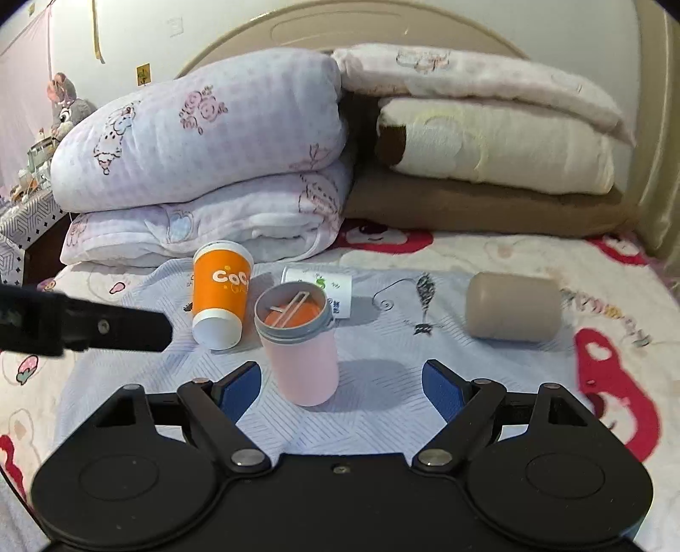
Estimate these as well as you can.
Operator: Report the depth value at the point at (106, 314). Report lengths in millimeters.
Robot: 98 millimetres
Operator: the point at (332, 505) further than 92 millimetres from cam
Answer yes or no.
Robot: No
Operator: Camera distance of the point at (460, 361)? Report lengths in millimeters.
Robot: 326 millimetres
